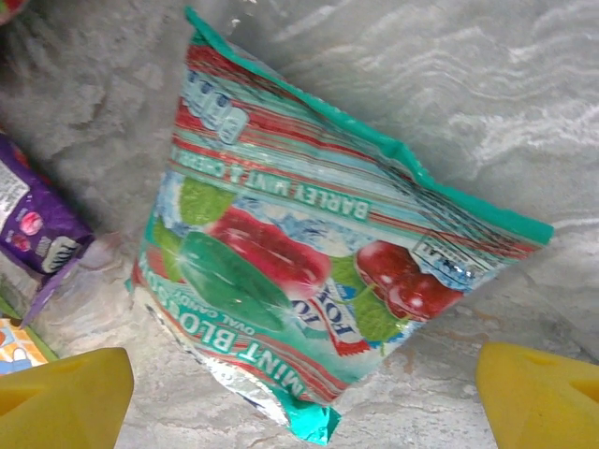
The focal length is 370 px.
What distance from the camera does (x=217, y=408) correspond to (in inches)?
9.99

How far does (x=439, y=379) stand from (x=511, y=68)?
12.7 centimetres

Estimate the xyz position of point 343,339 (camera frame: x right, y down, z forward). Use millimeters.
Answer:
(15, 40, 127)

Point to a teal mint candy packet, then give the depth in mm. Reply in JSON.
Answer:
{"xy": [309, 263], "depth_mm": 121}

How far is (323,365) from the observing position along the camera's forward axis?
0.14m

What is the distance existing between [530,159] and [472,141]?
0.02m

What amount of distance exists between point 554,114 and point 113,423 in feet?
0.47

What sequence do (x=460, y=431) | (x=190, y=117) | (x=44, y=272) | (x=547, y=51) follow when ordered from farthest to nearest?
1. (x=44, y=272)
2. (x=460, y=431)
3. (x=190, y=117)
4. (x=547, y=51)

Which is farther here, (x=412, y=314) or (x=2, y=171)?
(x=2, y=171)

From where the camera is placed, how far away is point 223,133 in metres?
0.12

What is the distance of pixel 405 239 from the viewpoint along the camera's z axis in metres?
0.10

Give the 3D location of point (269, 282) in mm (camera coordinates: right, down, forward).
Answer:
(-11, 20, 130)

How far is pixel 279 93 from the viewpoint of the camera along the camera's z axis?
0.12 meters

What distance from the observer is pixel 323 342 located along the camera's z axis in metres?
0.13

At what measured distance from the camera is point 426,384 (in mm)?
165

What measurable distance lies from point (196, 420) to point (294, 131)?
9.88 inches

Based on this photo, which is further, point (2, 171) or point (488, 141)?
point (2, 171)

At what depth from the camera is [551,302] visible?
0.415ft
